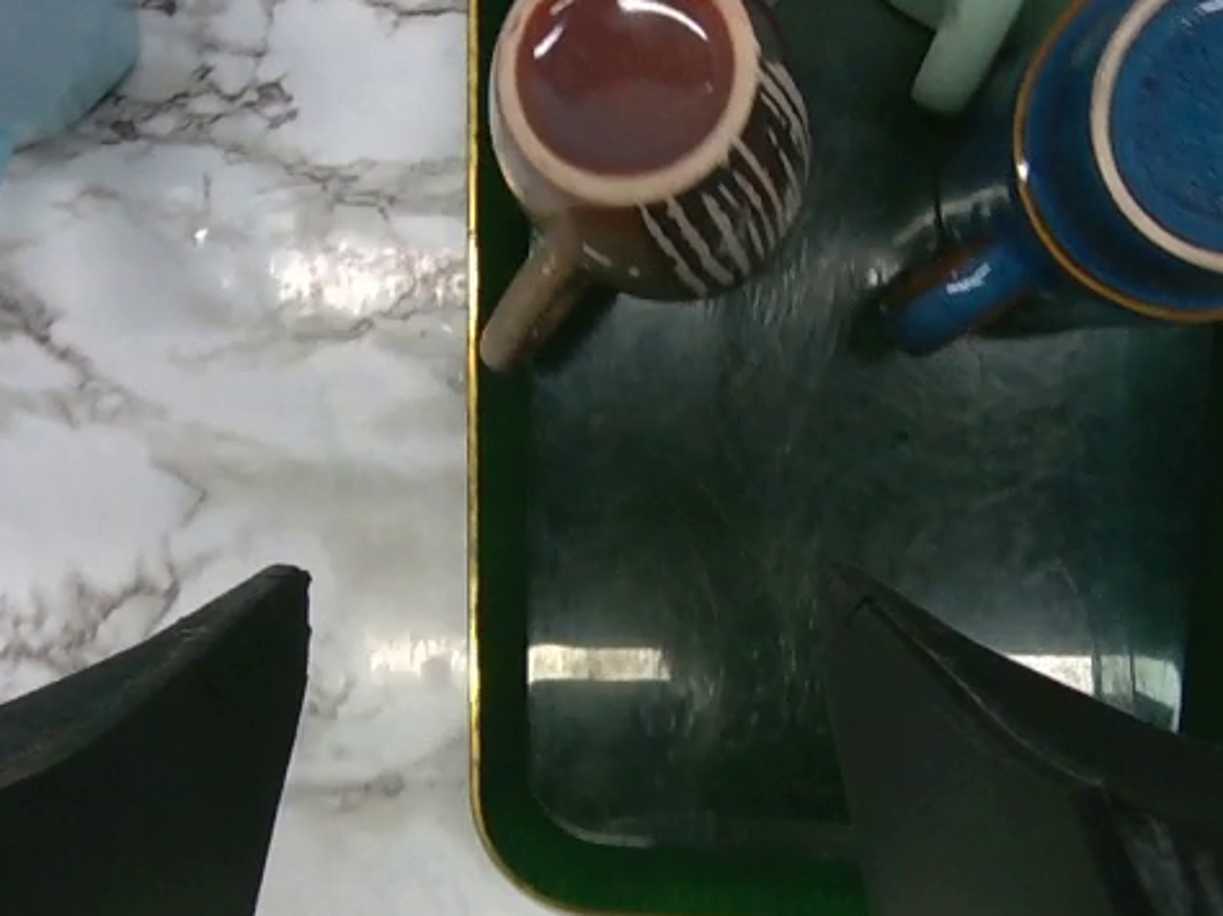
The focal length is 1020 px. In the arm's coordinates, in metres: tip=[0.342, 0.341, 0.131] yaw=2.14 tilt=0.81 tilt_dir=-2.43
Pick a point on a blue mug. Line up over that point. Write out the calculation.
Blue mug: at (1206, 132)
Going straight down, the gripper lands at: (643, 506)
Offset right in the picture ≈ 0.098 m
Offset up in the picture ≈ 0.069 m
Picture right, in the arm's axes = (cos(yaw), sin(yaw)) = (cos(2.14), sin(2.14)) = (-0.539, 0.842)
Picture up, in the arm's axes = (-sin(yaw), cos(yaw)) = (-0.842, -0.539)
Move = offset right × picture right + offset up × picture up = 0.098 × (-0.539, 0.842) + 0.069 × (-0.842, -0.539) = (-0.111, 0.045) m
Target = tip + move = (0.342, 0.341) + (-0.111, 0.045) = (0.231, 0.386) m
Distance to move = √((-0.111)² + 0.045²) = 0.120 m
Already lined up (within 0.02 m)? 0.120 ≥ 0.02, so no
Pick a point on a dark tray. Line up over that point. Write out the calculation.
Dark tray: at (1069, 491)
Going straight down, the gripper lands at: (643, 506)
Offset right in the picture ≈ 0.103 m
Offset up in the picture ≈ 0.004 m
Picture right, in the arm's axes = (cos(yaw), sin(yaw)) = (cos(2.14), sin(2.14)) = (-0.539, 0.842)
Picture up, in the arm's axes = (-sin(yaw), cos(yaw)) = (-0.842, -0.539)
Move = offset right × picture right + offset up × picture up = 0.103 × (-0.539, 0.842) + 0.004 × (-0.842, -0.539) = (-0.059, 0.085) m
Target = tip + move = (0.342, 0.341) + (-0.059, 0.085) = (0.283, 0.426) m
Distance to move = √((-0.059)² + 0.085²) = 0.103 m
Already lined up (within 0.02 m)? 0.103 ≥ 0.02, so no
